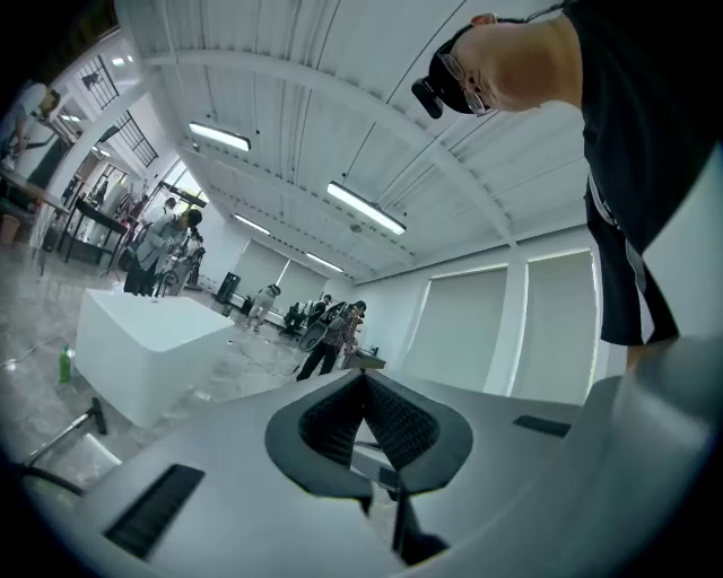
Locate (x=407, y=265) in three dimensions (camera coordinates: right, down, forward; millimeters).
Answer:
(1024, -499, 3726)

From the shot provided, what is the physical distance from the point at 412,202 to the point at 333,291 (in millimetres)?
3646

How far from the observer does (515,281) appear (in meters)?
1.66

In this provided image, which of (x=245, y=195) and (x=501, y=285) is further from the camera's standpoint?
(x=245, y=195)

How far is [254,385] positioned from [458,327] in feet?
9.21

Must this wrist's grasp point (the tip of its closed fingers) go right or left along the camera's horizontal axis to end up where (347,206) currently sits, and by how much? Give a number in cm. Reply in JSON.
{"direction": "left", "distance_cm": 24.3}

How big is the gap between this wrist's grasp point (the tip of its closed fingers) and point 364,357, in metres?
3.10

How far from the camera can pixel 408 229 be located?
273.2cm

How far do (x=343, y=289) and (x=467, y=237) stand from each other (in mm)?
3800

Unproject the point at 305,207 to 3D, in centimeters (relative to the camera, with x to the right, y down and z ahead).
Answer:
(-113.6, -166.2, 322.8)

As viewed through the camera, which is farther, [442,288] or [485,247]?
[442,288]

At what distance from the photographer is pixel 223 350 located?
166.9cm

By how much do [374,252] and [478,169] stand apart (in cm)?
279.8

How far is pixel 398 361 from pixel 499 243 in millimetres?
2478

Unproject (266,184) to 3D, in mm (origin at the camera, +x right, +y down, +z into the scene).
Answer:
(-1658, -1812, 2503)

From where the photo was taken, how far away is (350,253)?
15.020 feet

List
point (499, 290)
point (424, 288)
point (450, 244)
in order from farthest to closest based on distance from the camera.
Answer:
point (424, 288), point (450, 244), point (499, 290)

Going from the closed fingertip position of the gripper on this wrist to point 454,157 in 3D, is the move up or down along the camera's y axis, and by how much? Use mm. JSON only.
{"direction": "up", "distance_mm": 1339}

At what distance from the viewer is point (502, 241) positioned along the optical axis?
183.4 cm

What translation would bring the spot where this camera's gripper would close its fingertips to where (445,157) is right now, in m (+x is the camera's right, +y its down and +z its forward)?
(0.783, -1.282, 1.173)

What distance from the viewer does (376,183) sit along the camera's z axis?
206.6cm

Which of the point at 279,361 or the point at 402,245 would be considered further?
the point at 402,245

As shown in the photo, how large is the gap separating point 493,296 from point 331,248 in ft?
13.06

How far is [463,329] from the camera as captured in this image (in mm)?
2190

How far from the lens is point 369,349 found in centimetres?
375.6

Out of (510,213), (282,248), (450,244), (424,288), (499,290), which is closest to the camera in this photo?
(510,213)

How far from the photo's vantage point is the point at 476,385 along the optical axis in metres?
1.69
